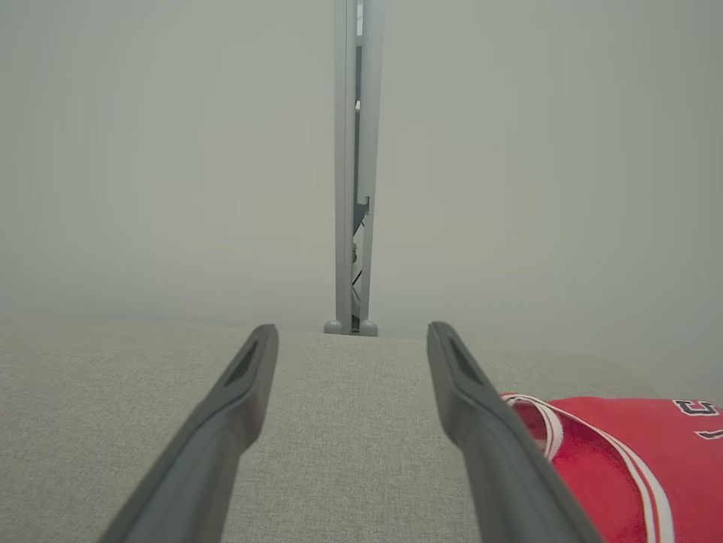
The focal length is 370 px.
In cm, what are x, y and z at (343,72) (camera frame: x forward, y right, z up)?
(63.7, -3.0, 32.6)

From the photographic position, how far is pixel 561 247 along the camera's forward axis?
71.1 centimetres

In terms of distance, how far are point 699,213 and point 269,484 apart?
0.824 m

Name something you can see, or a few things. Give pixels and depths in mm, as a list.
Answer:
- garment (650,461): 232 mm

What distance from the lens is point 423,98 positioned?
0.643 m

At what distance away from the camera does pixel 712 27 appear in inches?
22.65

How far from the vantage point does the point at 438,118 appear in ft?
2.137

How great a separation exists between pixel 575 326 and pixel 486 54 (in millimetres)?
533

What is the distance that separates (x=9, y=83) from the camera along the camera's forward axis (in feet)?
2.141

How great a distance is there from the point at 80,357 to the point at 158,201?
1.298 ft

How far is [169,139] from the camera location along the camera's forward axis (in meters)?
0.681

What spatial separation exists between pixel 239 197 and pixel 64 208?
364 millimetres

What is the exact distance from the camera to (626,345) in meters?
0.770

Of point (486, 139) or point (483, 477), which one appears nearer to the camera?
point (483, 477)

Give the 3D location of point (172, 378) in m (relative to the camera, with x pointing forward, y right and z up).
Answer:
(0.374, -0.198, -0.112)

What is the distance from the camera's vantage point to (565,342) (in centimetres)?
77.4

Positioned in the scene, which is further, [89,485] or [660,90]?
[660,90]
